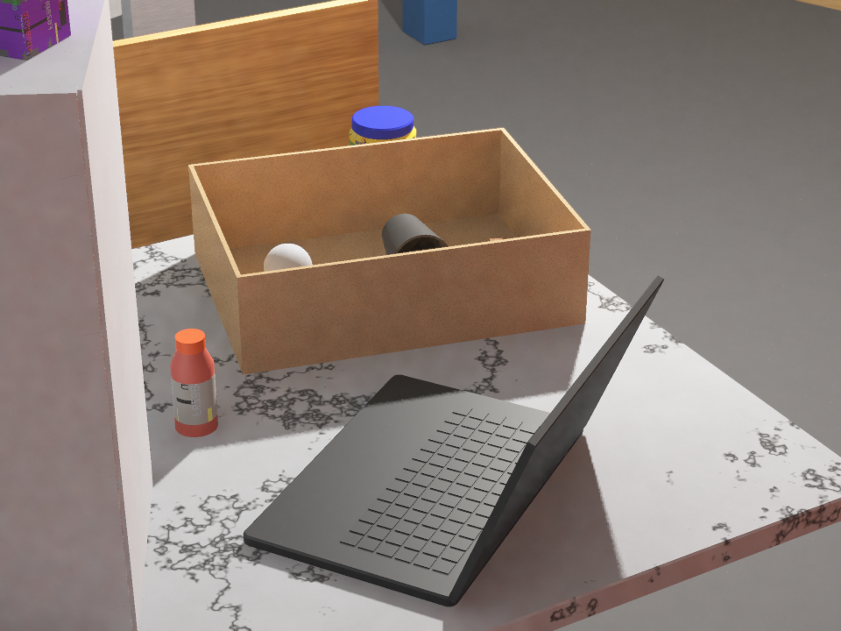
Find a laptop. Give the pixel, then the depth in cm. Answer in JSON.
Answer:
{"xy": [432, 478], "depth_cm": 167.8}

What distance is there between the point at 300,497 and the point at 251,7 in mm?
3490

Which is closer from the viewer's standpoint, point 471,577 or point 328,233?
point 471,577

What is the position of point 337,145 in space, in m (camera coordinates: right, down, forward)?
(-0.120, -0.247, 2.489)

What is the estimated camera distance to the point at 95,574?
4.763 feet

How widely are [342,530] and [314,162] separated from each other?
63.6 centimetres

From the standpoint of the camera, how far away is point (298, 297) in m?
1.848

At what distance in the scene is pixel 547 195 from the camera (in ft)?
6.643

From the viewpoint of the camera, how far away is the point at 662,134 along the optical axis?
4157mm

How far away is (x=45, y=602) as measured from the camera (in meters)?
1.462

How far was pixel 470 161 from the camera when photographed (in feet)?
7.114

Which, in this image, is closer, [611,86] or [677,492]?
[677,492]

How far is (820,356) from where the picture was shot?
10.636 feet

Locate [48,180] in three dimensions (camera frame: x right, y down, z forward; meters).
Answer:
(-0.275, -0.100, 1.273)

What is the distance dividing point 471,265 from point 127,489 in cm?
56.9

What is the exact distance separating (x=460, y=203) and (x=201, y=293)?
0.367 meters

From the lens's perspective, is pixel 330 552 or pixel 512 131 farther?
pixel 512 131

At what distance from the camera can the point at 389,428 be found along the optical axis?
1.758 metres
